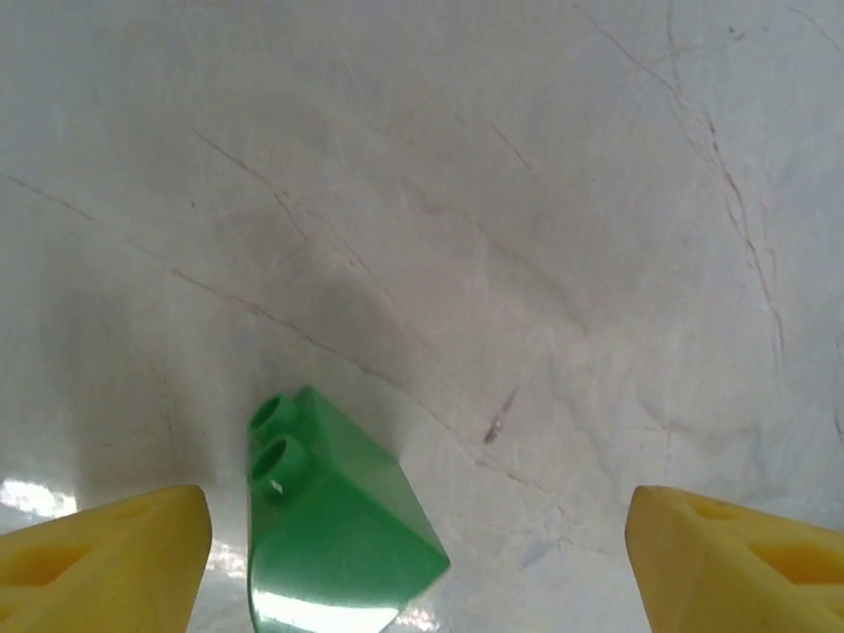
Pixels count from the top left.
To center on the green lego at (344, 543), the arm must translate left.
